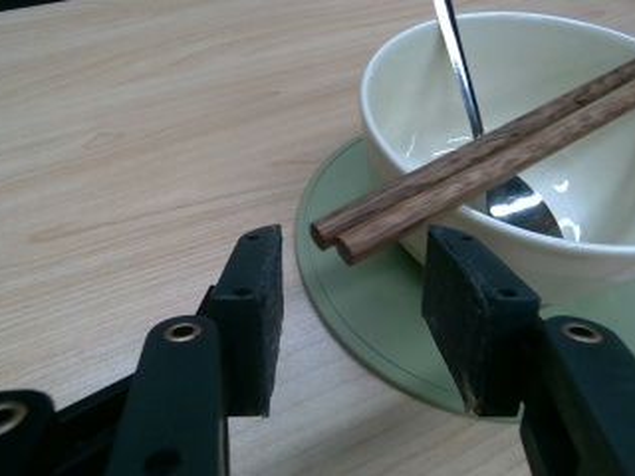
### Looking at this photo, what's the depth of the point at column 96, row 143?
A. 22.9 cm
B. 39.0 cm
A.

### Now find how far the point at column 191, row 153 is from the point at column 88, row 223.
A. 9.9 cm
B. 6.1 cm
B.

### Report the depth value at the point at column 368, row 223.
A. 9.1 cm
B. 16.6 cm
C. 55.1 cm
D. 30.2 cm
A.

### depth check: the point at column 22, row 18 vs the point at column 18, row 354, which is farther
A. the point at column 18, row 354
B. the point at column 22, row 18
B.

